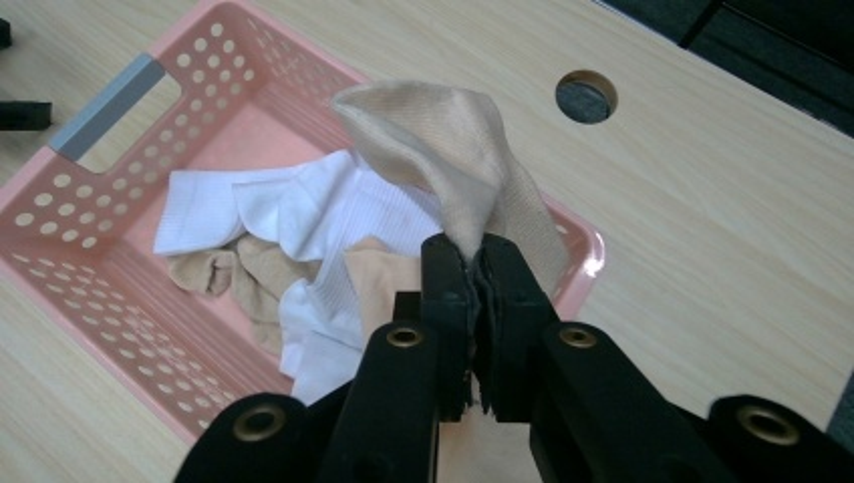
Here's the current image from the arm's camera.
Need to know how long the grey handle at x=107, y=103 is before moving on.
3.0 inches
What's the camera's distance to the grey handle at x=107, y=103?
10.3 inches
